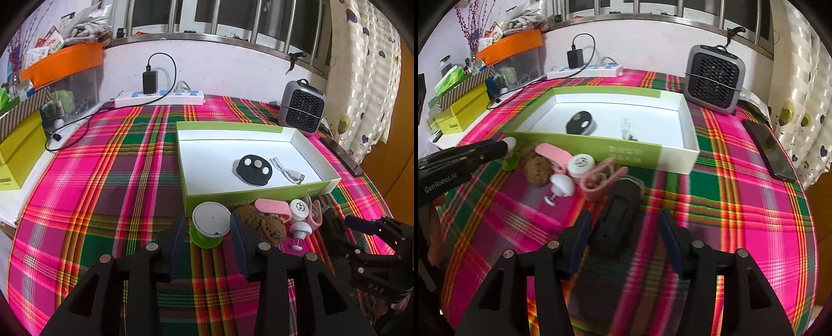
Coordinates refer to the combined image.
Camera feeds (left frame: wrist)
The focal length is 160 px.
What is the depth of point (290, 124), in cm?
34.2
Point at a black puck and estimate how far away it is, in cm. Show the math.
Location: (253, 169)
Edges: (239, 161), (269, 179)
Apparent span = sqrt((269 - 239)^2 + (179 - 161)^2) = 35 px
Actual span: about 4.7 cm
Depth = focal length * actual span / apparent span = 160 * 4.7 / 35 = 21.5 cm
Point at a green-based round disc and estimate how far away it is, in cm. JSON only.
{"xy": [211, 223], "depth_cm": 12.1}
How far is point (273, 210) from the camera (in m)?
0.151
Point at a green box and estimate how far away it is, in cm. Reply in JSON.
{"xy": [247, 198], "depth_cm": 15.4}
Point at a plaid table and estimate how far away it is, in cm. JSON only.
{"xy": [116, 181], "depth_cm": 18.3}
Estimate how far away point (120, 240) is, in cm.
13.0
